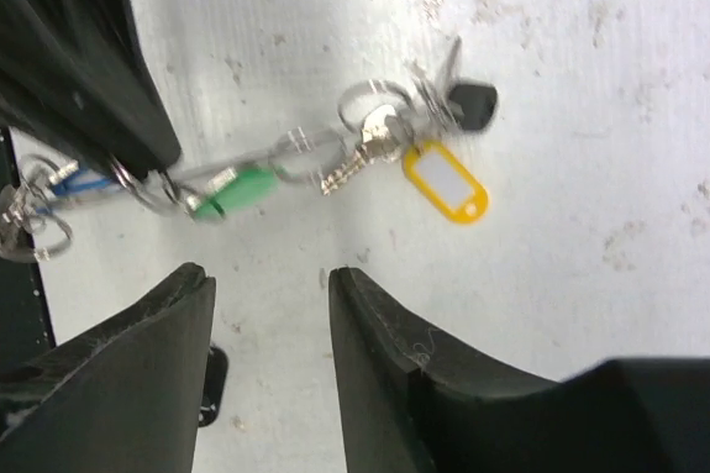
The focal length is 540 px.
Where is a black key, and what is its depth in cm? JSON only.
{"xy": [469, 95], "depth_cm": 25.4}
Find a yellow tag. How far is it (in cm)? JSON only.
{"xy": [441, 177], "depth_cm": 26.2}
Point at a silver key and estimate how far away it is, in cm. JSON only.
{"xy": [385, 140], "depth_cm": 26.3}
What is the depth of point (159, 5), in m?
0.266
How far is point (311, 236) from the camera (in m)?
0.275
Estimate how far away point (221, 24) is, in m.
0.264
